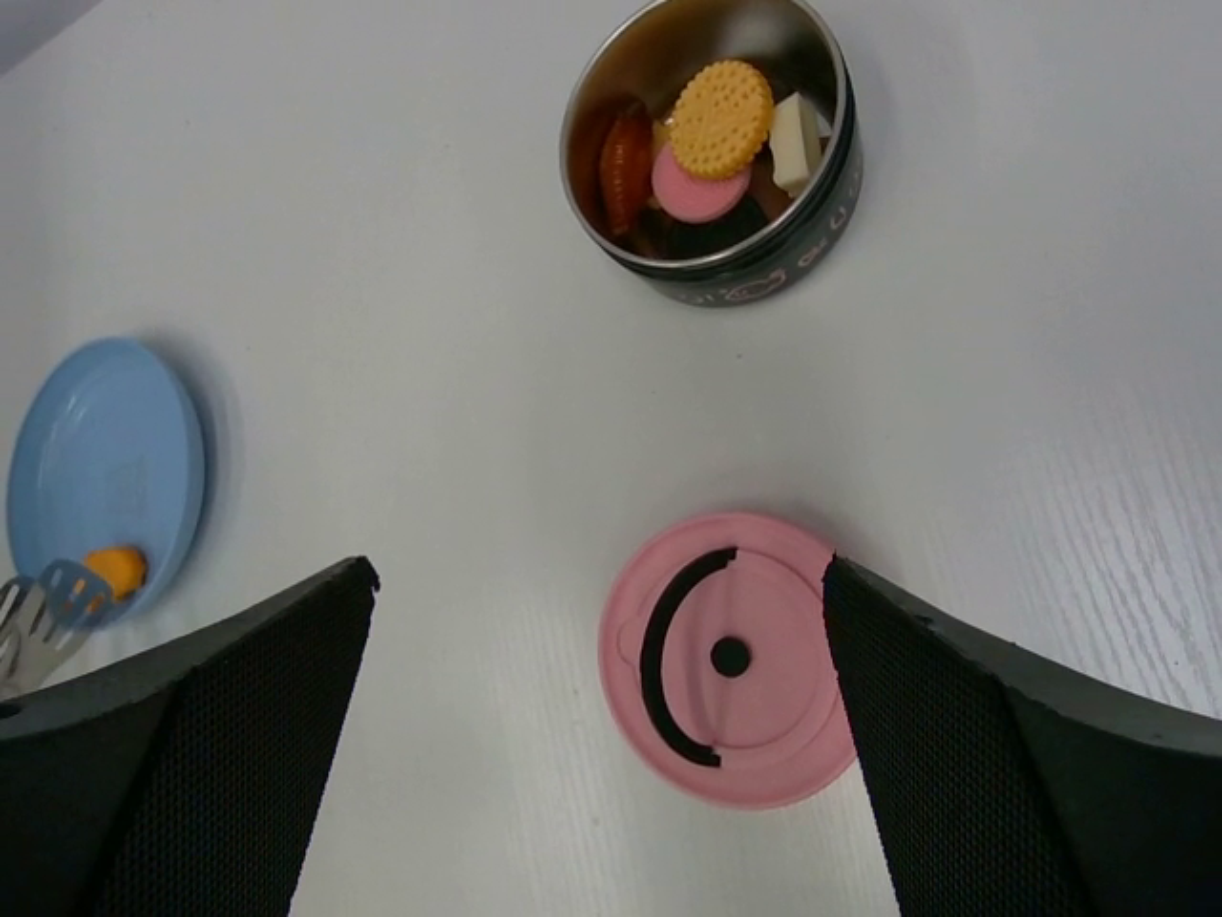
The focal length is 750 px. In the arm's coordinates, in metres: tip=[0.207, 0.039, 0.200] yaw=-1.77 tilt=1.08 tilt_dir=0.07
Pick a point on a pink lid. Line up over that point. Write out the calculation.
Pink lid: at (715, 658)
Going straight down, the gripper lands at: (783, 572)
Gap right in the picture ≈ -0.030 m
Gap up in the picture ≈ -0.036 m
Picture right, in the arm's axes = (cos(yaw), sin(yaw)) = (cos(-1.77), sin(-1.77)) = (-0.198, -0.980)
Picture up, in the arm's axes = (-sin(yaw), cos(yaw)) = (0.980, -0.198)
Move = gap right × picture right + gap up × picture up = -0.030 × (-0.198, -0.980) + (-0.036) × (0.980, -0.198) = (-0.029, 0.037) m
Goal = tip + move = (0.207, 0.039) + (-0.029, 0.037) = (0.178, 0.076) m
Length of the move = √((-0.029)² + 0.037²) = 0.047 m
Lined up to begin with (within 0.02 m)? 0.047 ≥ 0.02, so no
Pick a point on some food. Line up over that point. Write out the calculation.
Food: at (722, 109)
Going straight down, the gripper lands at: (783, 572)
Gap right in the picture ≈ -0.013 m
Gap up in the picture ≈ 0.191 m
Picture right, in the arm's axes = (cos(yaw), sin(yaw)) = (cos(-1.77), sin(-1.77)) = (-0.198, -0.980)
Picture up, in the arm's axes = (-sin(yaw), cos(yaw)) = (0.980, -0.198)
Move = gap right × picture right + gap up × picture up = -0.013 × (-0.198, -0.980) + 0.191 × (0.980, -0.198) = (0.190, -0.025) m
Goal = tip + move = (0.207, 0.039) + (0.190, -0.025) = (0.397, 0.014) m
Length of the move = √(0.190² + (-0.025)²) = 0.192 m
Lined up to begin with (within 0.02 m)? 0.192 ≥ 0.02, so no
